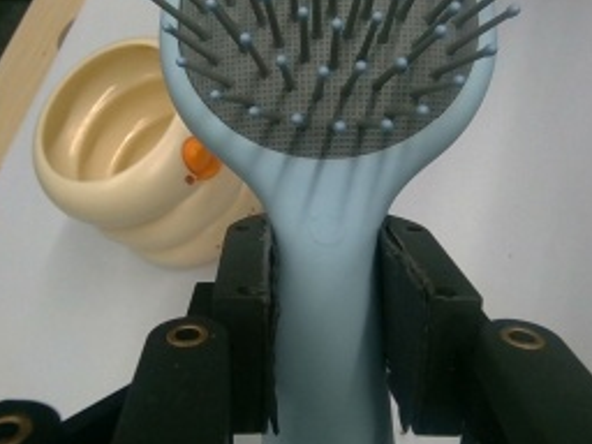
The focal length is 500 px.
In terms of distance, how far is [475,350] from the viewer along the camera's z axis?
71mm

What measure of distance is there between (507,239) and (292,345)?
20.6cm

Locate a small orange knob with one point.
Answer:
(200, 158)

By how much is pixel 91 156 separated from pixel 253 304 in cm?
23.6

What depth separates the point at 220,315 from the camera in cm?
7.4

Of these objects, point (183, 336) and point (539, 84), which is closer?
point (183, 336)

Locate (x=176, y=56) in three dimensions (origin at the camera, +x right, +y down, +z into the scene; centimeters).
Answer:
(-2.2, -3.1, 9.3)

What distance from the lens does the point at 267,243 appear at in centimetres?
9.1

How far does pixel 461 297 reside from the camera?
72 mm

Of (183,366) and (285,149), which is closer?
(183,366)

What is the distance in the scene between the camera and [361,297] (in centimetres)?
9.2

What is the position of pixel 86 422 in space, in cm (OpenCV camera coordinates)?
(-2.8, 2.6, 6.5)

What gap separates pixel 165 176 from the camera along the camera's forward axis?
223 millimetres

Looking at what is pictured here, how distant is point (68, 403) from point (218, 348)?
27.6 centimetres

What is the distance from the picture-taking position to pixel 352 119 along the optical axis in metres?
0.093

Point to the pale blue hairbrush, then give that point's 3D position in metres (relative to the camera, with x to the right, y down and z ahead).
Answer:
(334, 95), at (0.007, -0.023, 0.092)

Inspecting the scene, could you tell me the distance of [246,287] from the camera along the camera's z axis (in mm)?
76

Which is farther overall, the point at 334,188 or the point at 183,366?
the point at 334,188

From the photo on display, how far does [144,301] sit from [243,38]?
0.249m
